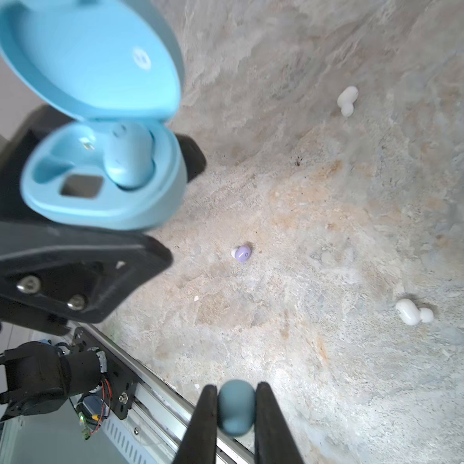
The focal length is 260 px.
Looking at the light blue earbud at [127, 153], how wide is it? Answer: 0.6 inches
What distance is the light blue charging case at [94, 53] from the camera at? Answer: 3.3 inches
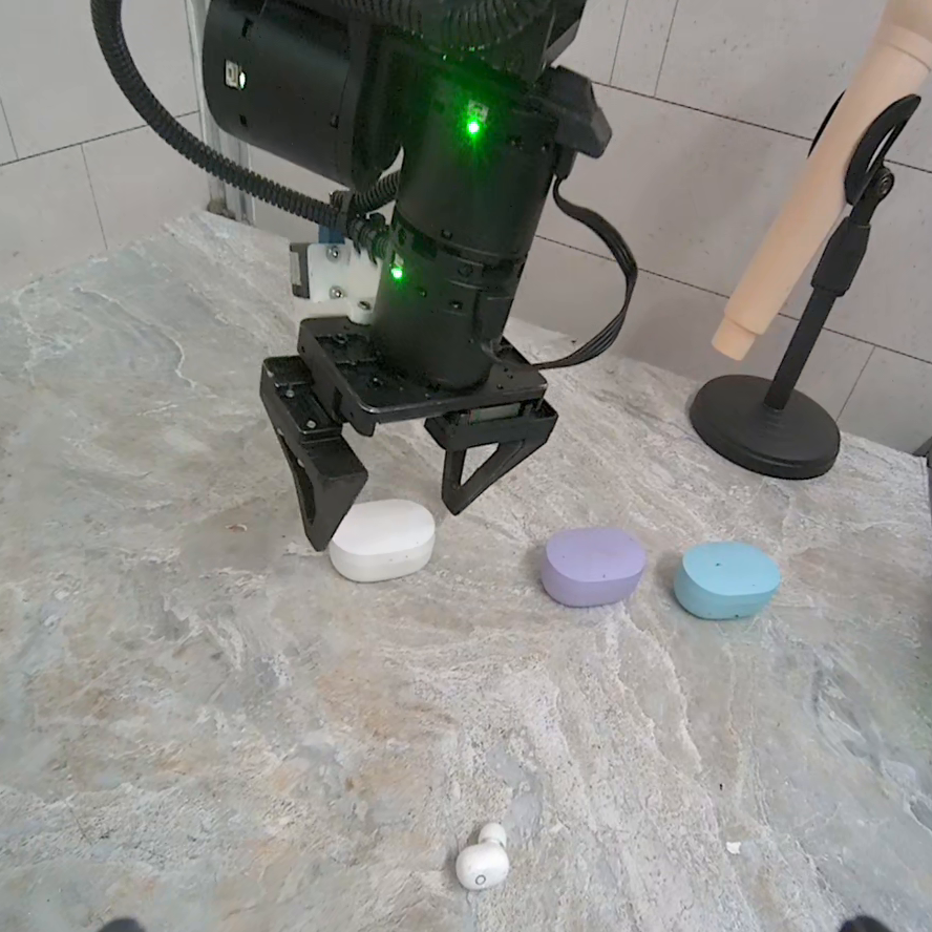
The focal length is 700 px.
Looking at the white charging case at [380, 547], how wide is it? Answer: 1.6 inches
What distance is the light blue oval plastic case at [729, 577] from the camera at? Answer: 15.8 inches
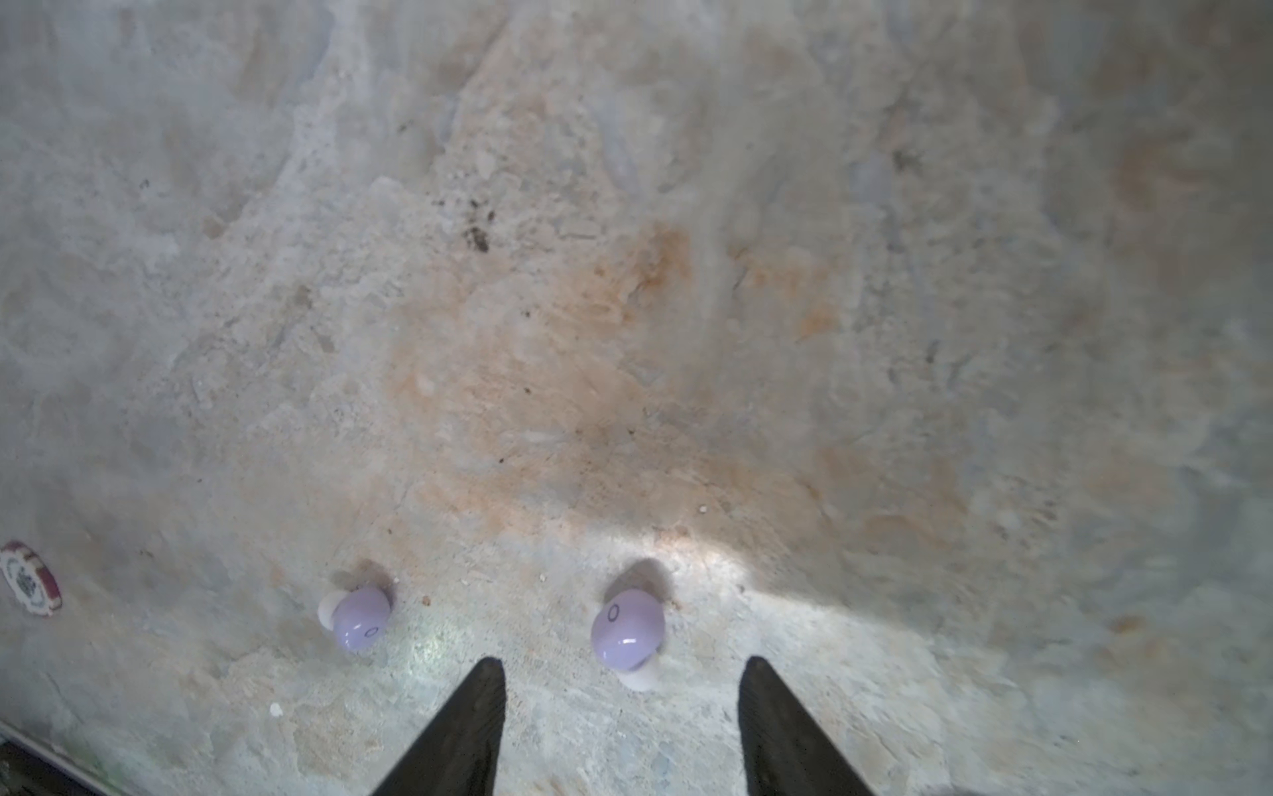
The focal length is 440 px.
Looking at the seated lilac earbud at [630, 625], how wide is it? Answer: 0.7 inches
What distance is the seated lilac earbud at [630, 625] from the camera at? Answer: 4.5 inches
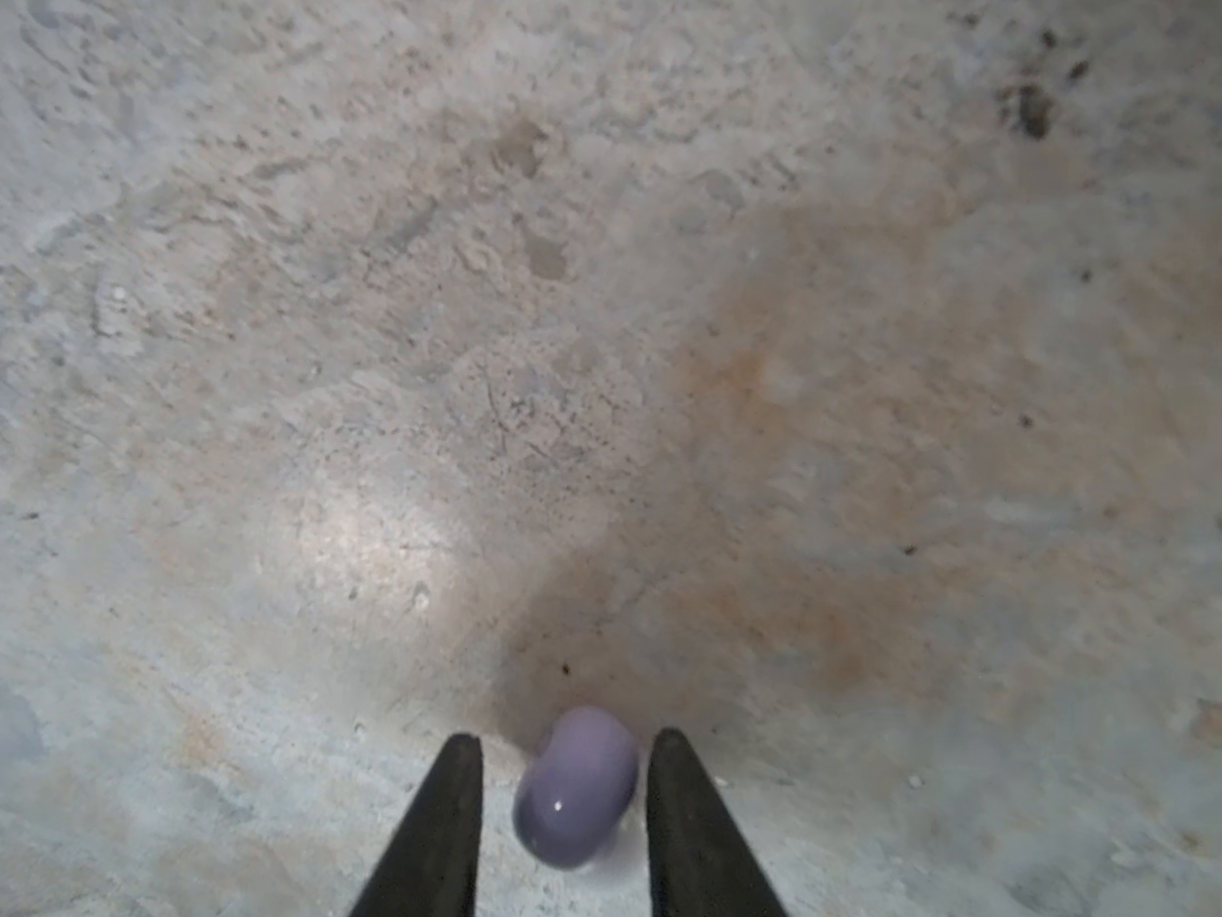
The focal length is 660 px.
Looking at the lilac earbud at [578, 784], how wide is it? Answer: 0.6 inches
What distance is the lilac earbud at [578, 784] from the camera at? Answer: 3.7 inches
